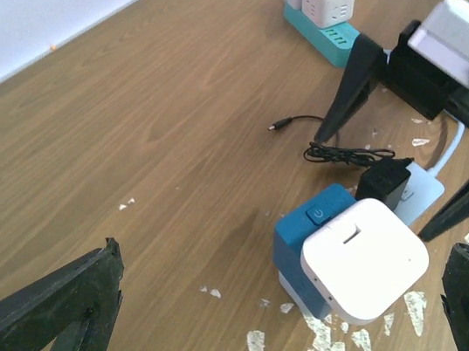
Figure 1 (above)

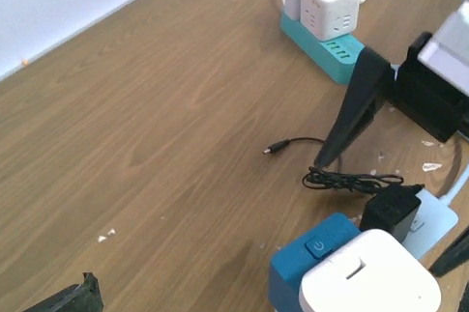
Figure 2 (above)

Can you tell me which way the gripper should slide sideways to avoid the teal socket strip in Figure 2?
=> left
